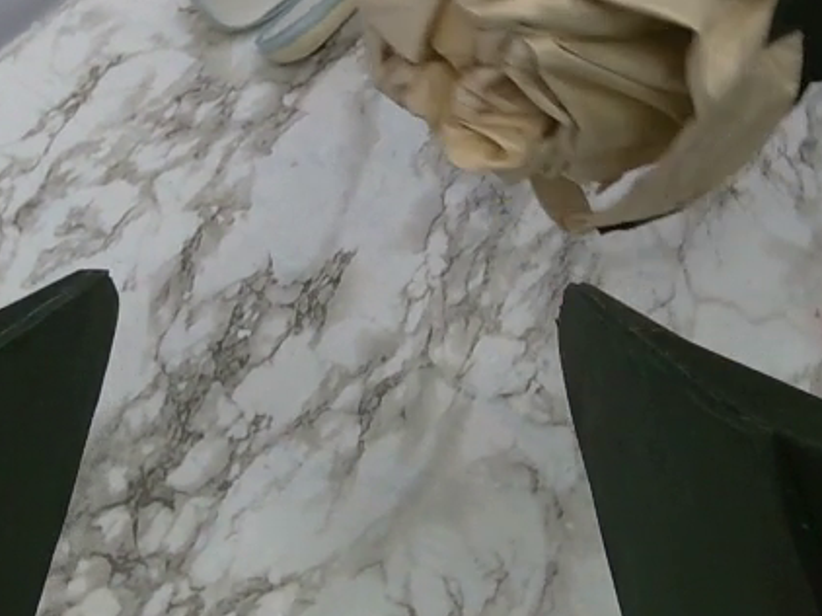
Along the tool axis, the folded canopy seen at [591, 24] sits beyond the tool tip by 73 millimeters.
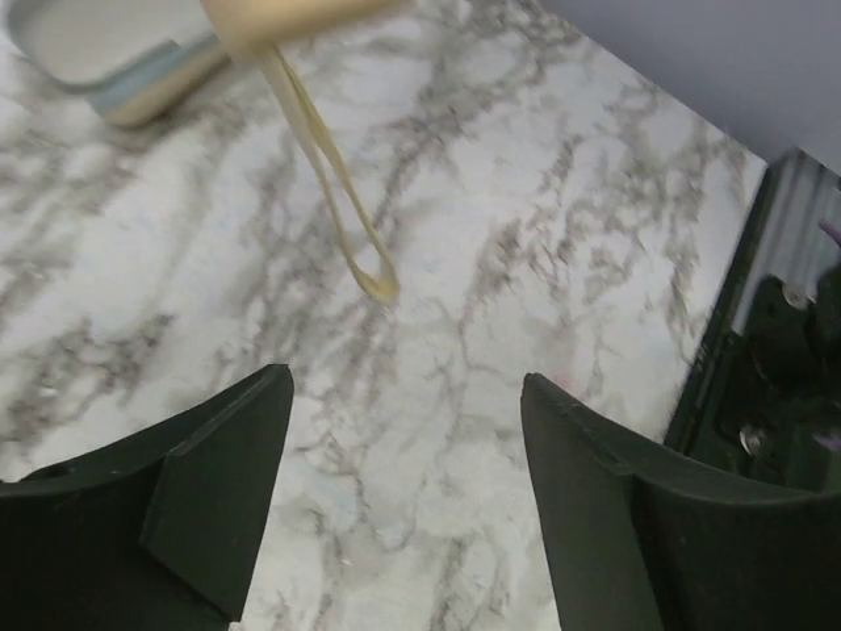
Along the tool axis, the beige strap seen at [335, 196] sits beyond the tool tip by 288 millimeters.
